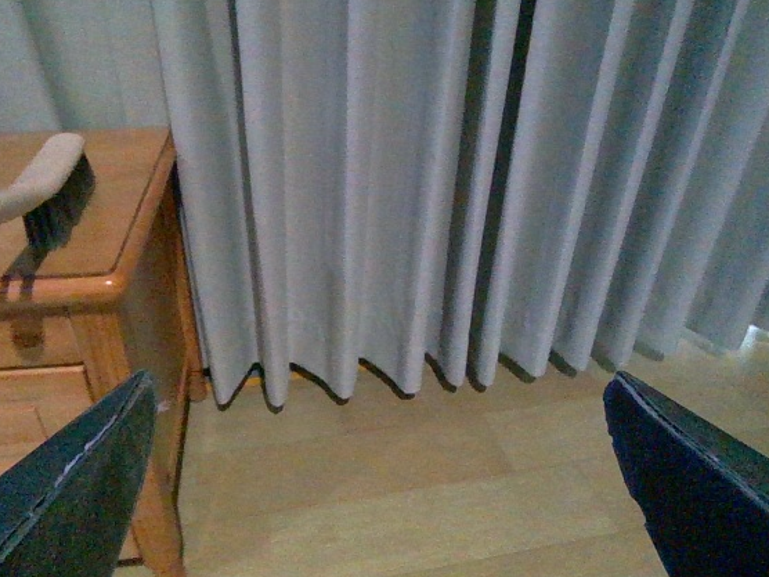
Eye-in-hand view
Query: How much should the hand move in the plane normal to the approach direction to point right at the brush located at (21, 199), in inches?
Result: 9.7 inches left / 3.7 inches down.
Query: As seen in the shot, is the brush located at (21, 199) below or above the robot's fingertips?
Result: Above.
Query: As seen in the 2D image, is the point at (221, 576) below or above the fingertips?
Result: Below.
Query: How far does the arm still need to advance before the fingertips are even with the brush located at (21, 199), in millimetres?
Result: 309 millimetres.
